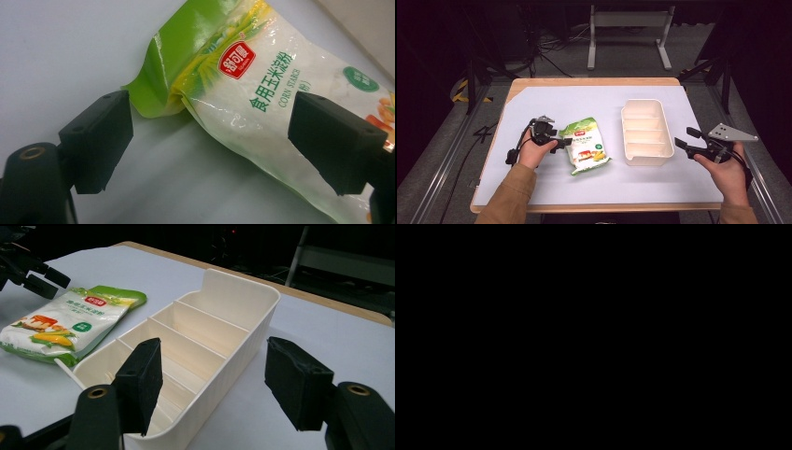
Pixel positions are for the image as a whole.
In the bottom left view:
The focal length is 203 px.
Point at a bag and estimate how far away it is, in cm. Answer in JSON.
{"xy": [70, 321], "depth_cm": 30.1}
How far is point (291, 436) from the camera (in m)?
0.214
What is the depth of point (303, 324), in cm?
35.4
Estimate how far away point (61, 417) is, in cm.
22.7
